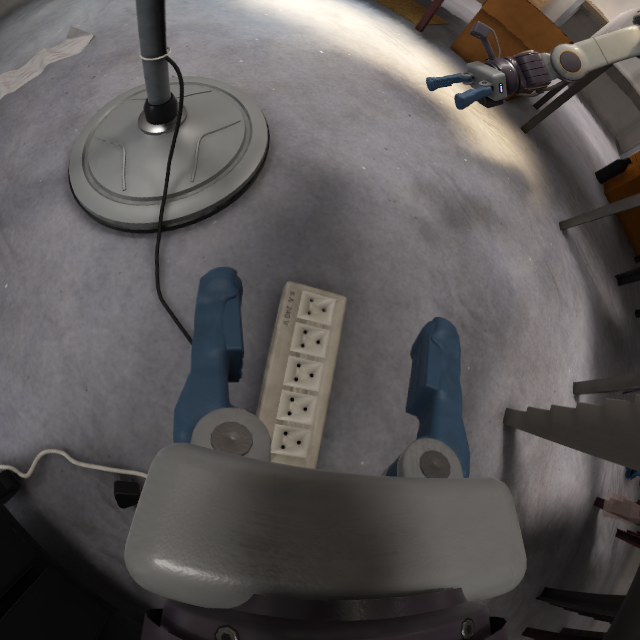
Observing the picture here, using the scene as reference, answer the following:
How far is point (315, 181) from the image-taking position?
0.511 meters

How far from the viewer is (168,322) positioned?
0.399 meters

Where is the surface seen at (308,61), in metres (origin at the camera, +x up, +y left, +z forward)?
(0.659, 0.029, 0.586)

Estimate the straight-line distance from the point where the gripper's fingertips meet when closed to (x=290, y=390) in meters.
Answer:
0.293

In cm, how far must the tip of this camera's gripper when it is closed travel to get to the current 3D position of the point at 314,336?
29.7

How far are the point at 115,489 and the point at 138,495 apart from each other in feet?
0.107

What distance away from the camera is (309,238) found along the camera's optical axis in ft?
1.592

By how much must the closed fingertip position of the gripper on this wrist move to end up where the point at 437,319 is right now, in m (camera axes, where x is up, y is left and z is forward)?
(-0.003, -0.042, -0.007)

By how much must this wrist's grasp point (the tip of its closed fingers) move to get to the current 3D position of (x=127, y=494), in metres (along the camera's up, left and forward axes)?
(-0.230, 0.256, 0.175)

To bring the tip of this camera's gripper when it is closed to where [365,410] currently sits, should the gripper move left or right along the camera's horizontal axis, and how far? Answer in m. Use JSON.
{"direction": "right", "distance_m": 0.065}

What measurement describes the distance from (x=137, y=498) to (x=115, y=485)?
3.5cm

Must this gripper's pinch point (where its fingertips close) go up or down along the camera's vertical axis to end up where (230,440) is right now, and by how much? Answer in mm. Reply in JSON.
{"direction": "down", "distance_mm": 29}

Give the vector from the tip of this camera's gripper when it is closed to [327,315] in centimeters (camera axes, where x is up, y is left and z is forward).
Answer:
(0.4, -0.5, 30.7)

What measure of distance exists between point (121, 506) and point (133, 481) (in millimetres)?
45

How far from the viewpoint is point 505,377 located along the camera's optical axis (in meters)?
0.557

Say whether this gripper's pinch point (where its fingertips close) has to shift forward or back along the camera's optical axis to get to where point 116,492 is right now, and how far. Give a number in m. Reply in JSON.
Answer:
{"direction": "forward", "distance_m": 0.168}

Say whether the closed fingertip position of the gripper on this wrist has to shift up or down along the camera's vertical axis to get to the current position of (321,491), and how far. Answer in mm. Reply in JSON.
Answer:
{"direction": "down", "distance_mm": 30}

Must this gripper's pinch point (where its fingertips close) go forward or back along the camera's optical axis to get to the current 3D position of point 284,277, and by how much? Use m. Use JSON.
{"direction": "forward", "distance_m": 0.338}

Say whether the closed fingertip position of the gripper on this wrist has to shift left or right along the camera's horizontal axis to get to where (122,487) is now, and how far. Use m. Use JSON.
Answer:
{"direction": "left", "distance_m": 0.266}

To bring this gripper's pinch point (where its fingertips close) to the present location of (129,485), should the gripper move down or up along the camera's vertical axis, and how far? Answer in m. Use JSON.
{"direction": "down", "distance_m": 0.225}
